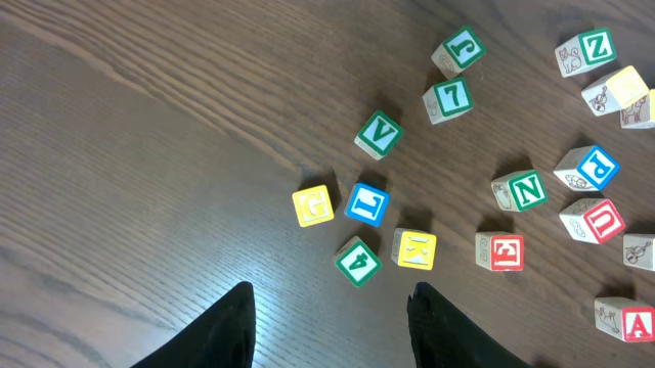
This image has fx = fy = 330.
1. If the yellow cube seen at (312, 204) and the blue-faced cube seen at (587, 168) are sorted by x with reverse=False, which ends up last, the blue-faced cube seen at (587, 168) or the yellow cube seen at (312, 204)?
the blue-faced cube
2. To slide the blue-faced cube seen at (587, 168) away from the centre of the photo, which side of it should you push on, right or left?
left
